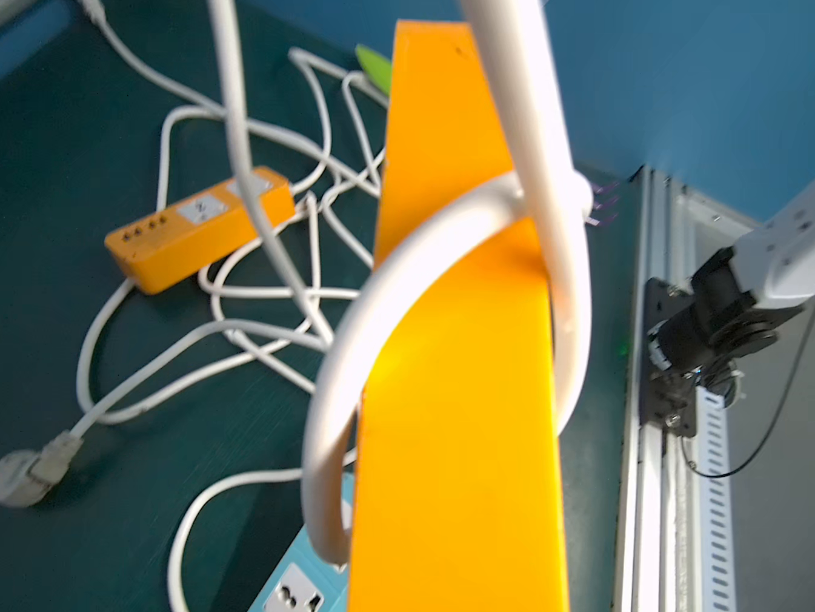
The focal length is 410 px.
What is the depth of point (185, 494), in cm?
30.9
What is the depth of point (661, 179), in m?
0.607
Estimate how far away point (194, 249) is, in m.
0.338
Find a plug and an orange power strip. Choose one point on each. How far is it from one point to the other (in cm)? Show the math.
Plug: pixel (24, 476), depth ≈ 25.7 cm
Orange power strip: pixel (182, 238), depth ≈ 32.9 cm
Offset across the image ≈ 16.9 cm
Depth offset = 32.9 - 25.7 = 7.2 cm
Distance = sqrt(offset across the image^2 + depth offset^2) = sqrt(16.9^2 + 7.2^2) = 18.4 cm
